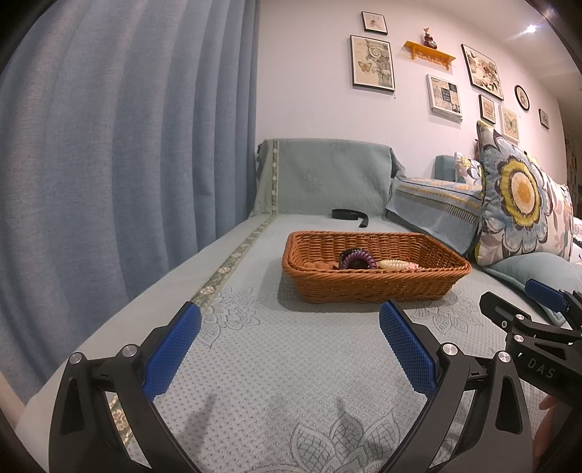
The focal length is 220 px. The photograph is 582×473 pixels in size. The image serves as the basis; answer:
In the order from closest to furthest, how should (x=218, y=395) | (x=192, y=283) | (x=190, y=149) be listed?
(x=218, y=395) < (x=192, y=283) < (x=190, y=149)

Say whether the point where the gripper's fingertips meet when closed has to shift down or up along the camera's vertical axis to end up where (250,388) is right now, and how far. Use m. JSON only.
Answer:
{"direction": "down", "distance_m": 0.097}

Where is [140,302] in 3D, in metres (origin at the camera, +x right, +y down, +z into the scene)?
(-0.256, 0.106, 0.309)

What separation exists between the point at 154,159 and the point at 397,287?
55.9 cm

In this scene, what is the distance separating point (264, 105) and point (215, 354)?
1496 millimetres

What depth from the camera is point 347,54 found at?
113.2 centimetres

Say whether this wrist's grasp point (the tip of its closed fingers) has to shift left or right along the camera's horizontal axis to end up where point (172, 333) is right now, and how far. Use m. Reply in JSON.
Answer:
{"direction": "left", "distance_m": 0.049}

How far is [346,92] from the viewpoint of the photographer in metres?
1.23

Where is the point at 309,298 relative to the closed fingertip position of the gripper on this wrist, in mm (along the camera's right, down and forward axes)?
(27, 46, 175)

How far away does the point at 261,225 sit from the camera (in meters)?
0.91

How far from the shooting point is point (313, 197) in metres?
1.22

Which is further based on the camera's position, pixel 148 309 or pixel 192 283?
pixel 192 283

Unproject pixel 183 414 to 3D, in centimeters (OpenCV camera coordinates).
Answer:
(-8.8, 14.4, 12.7)

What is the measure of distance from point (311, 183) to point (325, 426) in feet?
3.90

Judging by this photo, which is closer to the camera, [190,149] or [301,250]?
[301,250]

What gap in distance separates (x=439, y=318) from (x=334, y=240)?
0.821 feet

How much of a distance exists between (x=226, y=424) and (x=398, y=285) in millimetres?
260

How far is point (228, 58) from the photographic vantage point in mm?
707

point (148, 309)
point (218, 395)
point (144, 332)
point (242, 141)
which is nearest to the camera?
point (218, 395)

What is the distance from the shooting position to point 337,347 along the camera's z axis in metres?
0.22

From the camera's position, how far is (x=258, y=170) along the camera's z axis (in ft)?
4.18

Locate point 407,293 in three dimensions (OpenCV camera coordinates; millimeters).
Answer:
(171, 77, 288)

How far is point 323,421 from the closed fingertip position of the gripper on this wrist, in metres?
0.11

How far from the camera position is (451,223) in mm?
592

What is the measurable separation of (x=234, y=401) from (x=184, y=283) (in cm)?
28.1

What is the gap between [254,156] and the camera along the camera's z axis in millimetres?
1325

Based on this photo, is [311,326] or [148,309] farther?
[148,309]
